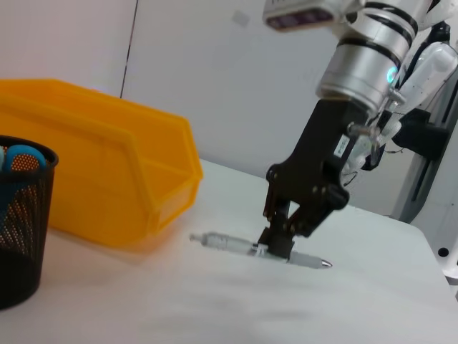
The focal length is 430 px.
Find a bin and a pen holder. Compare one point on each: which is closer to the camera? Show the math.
Bin: pixel (94, 180), depth: about 40.0 cm
Pen holder: pixel (21, 216), depth: about 29.4 cm
Compare the depths: 29.4 < 40.0
Answer: pen holder
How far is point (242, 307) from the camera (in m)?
0.381
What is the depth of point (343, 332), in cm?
38.4
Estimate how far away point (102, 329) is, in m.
0.312
